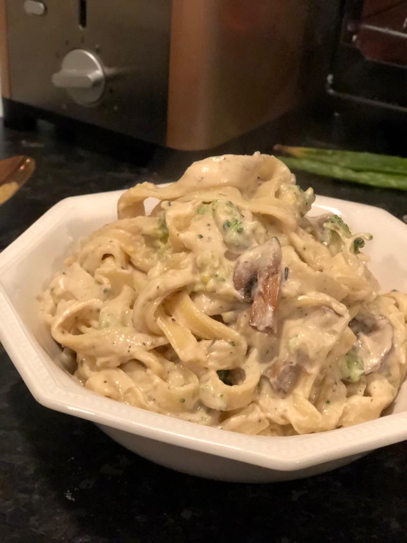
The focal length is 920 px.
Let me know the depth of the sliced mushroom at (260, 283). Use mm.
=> 400 mm
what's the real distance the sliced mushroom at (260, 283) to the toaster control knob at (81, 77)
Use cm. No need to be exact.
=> 27 cm
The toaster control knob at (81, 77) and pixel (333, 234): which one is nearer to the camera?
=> pixel (333, 234)
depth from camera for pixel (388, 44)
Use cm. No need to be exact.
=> 64 cm
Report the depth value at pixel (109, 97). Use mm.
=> 617 mm
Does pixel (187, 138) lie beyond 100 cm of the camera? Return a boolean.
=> false
